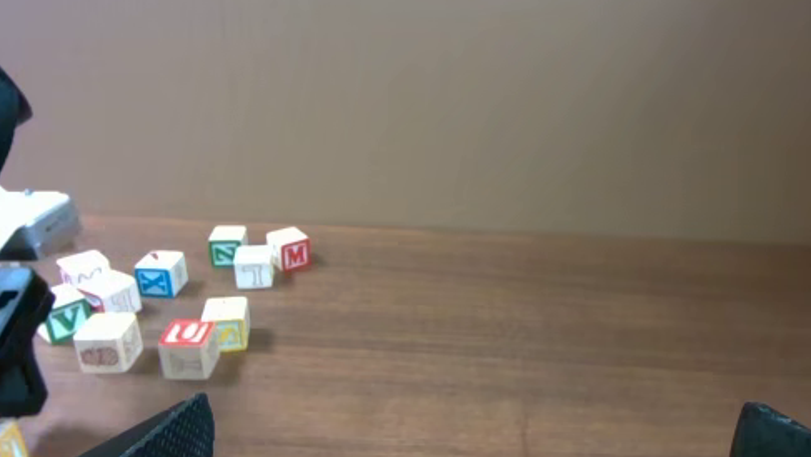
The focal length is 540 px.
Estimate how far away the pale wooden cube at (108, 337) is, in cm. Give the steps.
True span: about 4.2 cm
Edge pixels: (108, 312), (108, 372)
Apparent span = 372 - 312 = 60 px
Depth = focal length * true span / apparent span = 540 * 4.2 / 60 = 37.8 cm
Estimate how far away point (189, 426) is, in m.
0.087
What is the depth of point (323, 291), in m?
0.500
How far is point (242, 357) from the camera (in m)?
0.405
